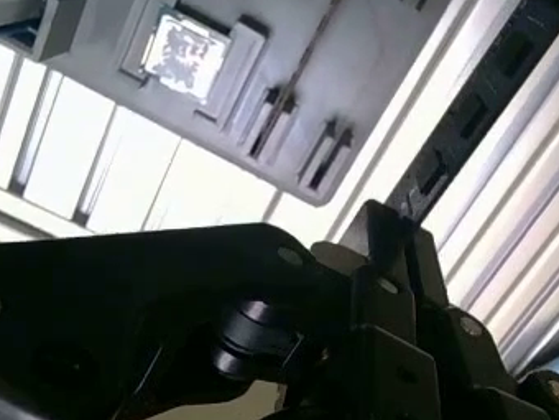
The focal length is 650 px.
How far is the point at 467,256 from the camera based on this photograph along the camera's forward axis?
0.393 meters

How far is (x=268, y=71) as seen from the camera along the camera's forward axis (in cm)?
35.5

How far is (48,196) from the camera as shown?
41.0 cm

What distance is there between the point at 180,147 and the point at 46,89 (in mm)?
77

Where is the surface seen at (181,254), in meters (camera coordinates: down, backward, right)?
(0.007, -0.100, -0.014)

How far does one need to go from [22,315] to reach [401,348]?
0.165 ft

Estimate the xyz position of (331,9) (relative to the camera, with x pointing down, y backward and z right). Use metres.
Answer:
(-0.102, -0.339, 0.027)

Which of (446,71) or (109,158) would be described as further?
(109,158)

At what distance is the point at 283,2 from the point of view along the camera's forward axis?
1.119 feet

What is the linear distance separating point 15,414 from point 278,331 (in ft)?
0.152

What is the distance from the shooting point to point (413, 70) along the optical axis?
0.353 meters

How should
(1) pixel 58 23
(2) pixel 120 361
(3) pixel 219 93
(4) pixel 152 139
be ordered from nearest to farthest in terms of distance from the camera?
1. (2) pixel 120 361
2. (1) pixel 58 23
3. (3) pixel 219 93
4. (4) pixel 152 139

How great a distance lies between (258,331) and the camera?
0.343ft

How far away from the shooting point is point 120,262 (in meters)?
0.093

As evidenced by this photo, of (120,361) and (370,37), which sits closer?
(120,361)

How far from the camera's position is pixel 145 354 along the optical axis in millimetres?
90

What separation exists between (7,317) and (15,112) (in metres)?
0.343

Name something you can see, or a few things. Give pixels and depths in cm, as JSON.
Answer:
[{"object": "ram", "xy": [517, 55], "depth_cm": 13.6}]
